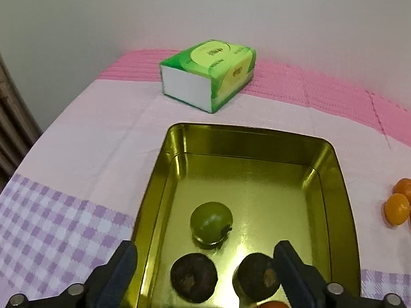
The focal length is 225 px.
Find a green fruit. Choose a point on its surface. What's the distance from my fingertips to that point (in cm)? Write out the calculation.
Where the fingertips would meet: at (205, 243), depth ≈ 13.1 cm
Green fruit: at (212, 223), depth ≈ 17.9 cm
Ahead = object depth - fingertip depth = 17.9 - 13.1 = 4.8 cm
Right of the fingertips ≈ 0.5 cm
Down from the fingertips ≈ -0.4 cm
Straight-line distance = √(ahead² + right² + down²) = √(4.8² + 0.5² + (-0.4)²) = 4.8 cm
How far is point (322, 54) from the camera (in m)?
0.36
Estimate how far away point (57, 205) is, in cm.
22.2
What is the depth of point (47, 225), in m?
0.21
